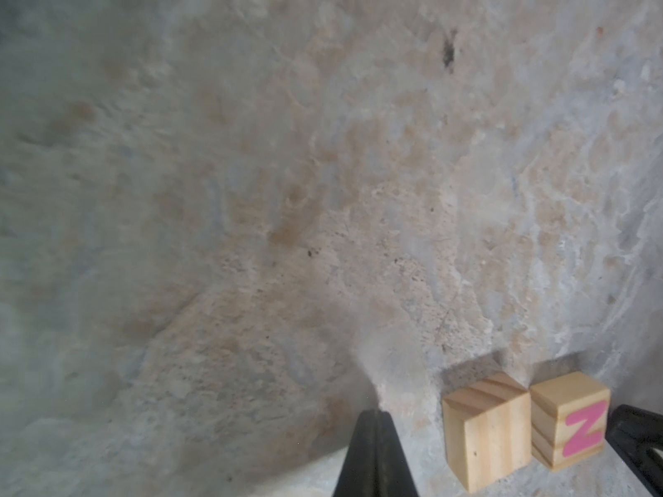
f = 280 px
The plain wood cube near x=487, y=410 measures 3 centimetres across.
